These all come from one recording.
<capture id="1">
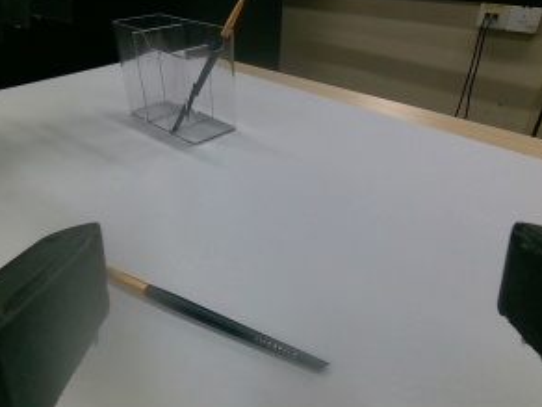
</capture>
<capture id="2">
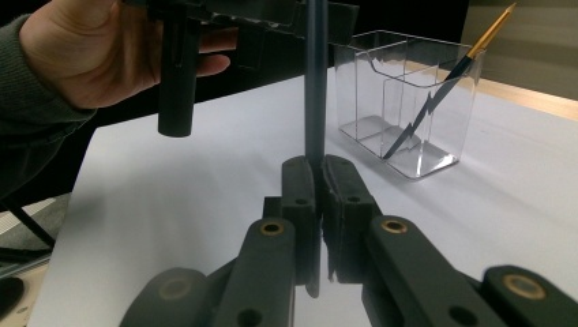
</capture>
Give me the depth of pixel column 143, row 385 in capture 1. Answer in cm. 18.6 cm.
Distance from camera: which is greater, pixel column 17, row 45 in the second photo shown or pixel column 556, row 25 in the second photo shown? Pixel column 556, row 25 in the second photo shown.
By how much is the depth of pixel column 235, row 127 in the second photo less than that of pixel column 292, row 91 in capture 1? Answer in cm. 13.8 cm.
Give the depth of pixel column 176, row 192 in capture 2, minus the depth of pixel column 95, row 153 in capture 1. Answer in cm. -9.6 cm.
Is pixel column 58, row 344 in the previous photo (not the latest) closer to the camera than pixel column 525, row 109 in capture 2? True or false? True.
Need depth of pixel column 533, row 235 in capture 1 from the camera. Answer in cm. 8.3 cm.
